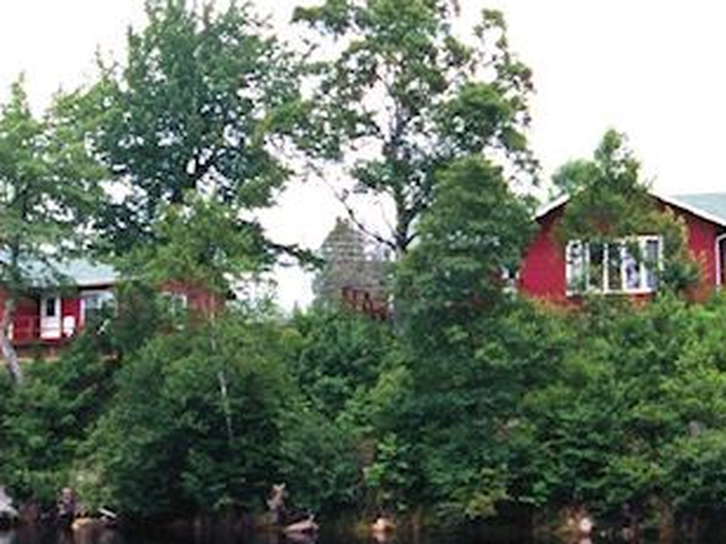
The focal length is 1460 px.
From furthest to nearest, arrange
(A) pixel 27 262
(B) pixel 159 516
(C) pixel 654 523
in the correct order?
(A) pixel 27 262 > (B) pixel 159 516 > (C) pixel 654 523

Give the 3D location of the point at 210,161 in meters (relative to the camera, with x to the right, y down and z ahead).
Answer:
(-6.82, -4.95, 65.40)

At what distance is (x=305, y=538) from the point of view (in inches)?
1653

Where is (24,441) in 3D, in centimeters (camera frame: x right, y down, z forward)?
(-1198, 601, 5118)

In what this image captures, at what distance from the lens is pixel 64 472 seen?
49.4 m

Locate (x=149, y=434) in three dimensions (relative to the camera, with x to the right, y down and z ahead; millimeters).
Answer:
(-6579, 5014, 44694)

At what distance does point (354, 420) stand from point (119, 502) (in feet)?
26.2

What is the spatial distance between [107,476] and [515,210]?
15.5 meters

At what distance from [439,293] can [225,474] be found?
9.03 m

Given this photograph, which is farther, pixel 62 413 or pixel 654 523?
pixel 62 413

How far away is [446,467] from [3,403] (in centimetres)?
1940

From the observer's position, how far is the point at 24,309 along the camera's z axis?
6564 cm

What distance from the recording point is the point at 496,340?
41946 mm

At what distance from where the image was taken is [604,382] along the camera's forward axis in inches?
1641

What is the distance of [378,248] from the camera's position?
218ft

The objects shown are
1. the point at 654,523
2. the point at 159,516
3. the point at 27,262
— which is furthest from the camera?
the point at 27,262

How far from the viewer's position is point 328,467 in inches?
1710

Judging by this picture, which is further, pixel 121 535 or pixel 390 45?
pixel 390 45

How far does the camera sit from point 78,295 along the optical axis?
66.2 m

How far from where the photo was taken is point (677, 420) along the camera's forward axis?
40120 millimetres

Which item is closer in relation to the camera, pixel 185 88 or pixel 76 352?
pixel 76 352

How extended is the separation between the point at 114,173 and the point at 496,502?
30.6 meters

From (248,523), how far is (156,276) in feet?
29.7
